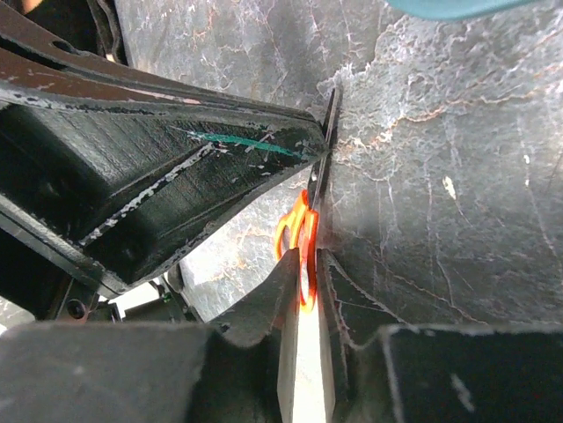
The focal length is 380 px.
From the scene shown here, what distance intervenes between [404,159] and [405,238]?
0.02 m

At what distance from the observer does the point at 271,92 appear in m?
0.16

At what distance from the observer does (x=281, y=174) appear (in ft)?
0.41

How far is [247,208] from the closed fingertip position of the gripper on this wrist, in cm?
7.5

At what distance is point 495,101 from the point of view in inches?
2.95

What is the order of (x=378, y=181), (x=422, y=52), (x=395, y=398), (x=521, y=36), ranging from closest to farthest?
(x=395, y=398), (x=521, y=36), (x=422, y=52), (x=378, y=181)

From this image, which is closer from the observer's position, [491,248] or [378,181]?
[491,248]

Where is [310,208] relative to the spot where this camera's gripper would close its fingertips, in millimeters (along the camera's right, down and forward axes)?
(1, -18, -2)

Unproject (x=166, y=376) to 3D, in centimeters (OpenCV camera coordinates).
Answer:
(-0.9, 1.4, 3.2)

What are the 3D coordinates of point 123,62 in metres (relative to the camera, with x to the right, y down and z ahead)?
(-0.172, -0.164, 0.431)

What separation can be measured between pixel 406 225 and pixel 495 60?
4.9cm

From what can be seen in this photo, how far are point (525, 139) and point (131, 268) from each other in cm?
11.7

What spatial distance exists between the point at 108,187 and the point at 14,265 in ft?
0.10

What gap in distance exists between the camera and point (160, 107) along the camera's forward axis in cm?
10.5

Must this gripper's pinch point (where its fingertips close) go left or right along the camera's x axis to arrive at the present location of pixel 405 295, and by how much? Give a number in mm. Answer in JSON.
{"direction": "right", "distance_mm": 28}

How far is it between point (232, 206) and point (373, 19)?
0.07 m

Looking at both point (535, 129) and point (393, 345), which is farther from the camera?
point (535, 129)

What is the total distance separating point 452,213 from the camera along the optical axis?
92 mm

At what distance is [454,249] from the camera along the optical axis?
0.09 metres

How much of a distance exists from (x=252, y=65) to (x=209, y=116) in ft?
0.23

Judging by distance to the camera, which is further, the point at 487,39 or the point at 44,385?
the point at 487,39

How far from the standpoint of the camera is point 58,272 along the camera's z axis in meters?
0.12

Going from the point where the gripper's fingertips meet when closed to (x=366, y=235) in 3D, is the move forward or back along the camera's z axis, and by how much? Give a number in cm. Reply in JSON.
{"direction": "back", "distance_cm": 2.4}

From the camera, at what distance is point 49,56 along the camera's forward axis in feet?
0.35

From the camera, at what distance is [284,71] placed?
0.15m

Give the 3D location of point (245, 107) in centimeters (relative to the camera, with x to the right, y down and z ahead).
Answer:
(-1.0, -3.1, 11.6)

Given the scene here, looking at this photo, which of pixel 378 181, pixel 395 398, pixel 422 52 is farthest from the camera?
pixel 378 181
